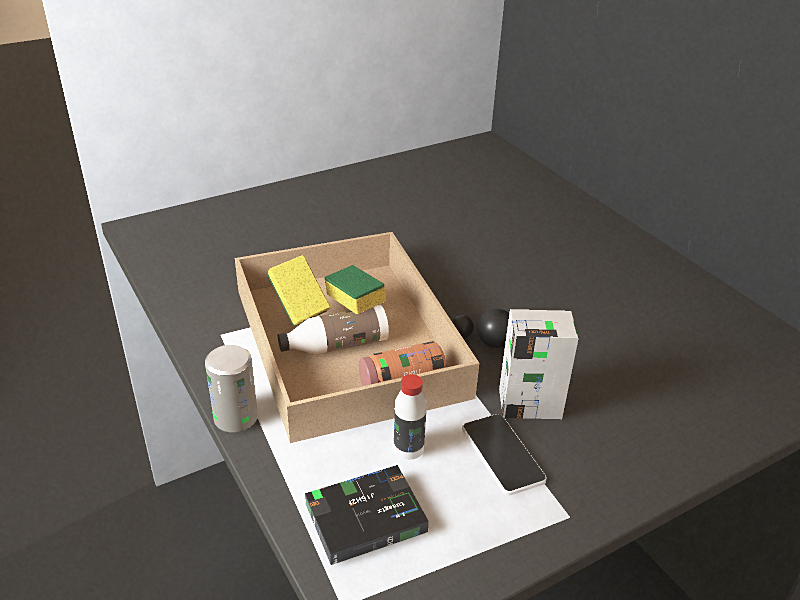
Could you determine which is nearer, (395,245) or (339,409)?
(339,409)

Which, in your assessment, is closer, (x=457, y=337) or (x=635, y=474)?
(x=635, y=474)

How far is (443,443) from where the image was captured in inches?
46.86

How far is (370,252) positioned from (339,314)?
0.23 metres

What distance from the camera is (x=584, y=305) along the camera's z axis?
4.849 feet

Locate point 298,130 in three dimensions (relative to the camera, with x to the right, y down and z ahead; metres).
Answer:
(-0.227, -0.378, 1.788)

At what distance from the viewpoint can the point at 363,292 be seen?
4.335 ft

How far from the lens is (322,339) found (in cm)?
130.6

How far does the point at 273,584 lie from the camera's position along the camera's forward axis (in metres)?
1.92

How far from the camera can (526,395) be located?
1.21 m

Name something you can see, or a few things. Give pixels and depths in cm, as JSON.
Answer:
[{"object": "can", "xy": [232, 388], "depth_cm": 114.0}, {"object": "box", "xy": [365, 514], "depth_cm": 105.1}]

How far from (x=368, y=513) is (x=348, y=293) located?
401mm

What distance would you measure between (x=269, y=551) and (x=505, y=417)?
1002 millimetres

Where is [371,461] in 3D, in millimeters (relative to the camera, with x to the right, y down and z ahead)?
(-41, 234, 1158)

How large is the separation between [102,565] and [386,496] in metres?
1.18

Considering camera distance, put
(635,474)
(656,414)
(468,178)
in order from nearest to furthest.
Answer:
(635,474)
(656,414)
(468,178)

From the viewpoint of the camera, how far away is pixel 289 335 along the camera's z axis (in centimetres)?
131.1

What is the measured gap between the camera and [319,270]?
4.953 ft
